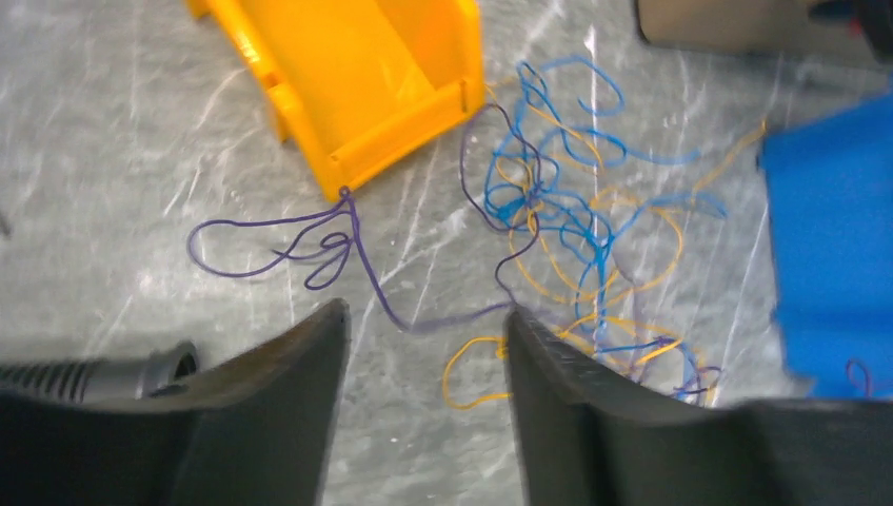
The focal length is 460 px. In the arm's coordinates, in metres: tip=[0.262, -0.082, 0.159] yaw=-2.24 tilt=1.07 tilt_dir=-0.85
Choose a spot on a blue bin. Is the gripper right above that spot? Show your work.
Blue bin: pixel (826, 160)
Going straight down, the gripper lands at: (363, 316)
Gap right in the picture ≈ 0.348 m
Gap up in the picture ≈ 0.124 m
Picture right, in the arm's axes = (cos(yaw), sin(yaw)) = (cos(-2.24), sin(-2.24)) = (-0.620, -0.784)
Picture up, in the arm's axes = (-sin(yaw), cos(yaw)) = (0.784, -0.620)
Move = gap right · picture right + gap up · picture up = 0.348 · (-0.620, -0.784) + 0.124 · (0.784, -0.620) = (-0.119, -0.350) m
Goal = tip + move = (0.262, -0.082) + (-0.119, -0.350) = (0.143, -0.432) m
Distance to move = √((-0.119)² + (-0.350)²) = 0.370 m
Lined up (within 0.02 m)? 0.370 ≥ 0.02, so no
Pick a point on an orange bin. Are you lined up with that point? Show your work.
Orange bin: pixel (366, 65)
Going straight down, the gripper lands at: (363, 316)
Gap right in the picture ≈ -0.005 m
Gap up in the picture ≈ 0.166 m
Picture right, in the arm's axes = (cos(yaw), sin(yaw)) = (cos(-2.24), sin(-2.24)) = (-0.620, -0.784)
Picture up, in the arm's axes = (-sin(yaw), cos(yaw)) = (0.784, -0.620)
Move = gap right · picture right + gap up · picture up = -0.005 · (-0.620, -0.784) + 0.166 · (0.784, -0.620) = (0.133, -0.099) m
Goal = tip + move = (0.262, -0.082) + (0.133, -0.099) = (0.395, -0.181) m
Distance to move = √(0.133² + (-0.099)²) = 0.166 m
Lined up (within 0.02 m)? 0.166 ≥ 0.02, so no
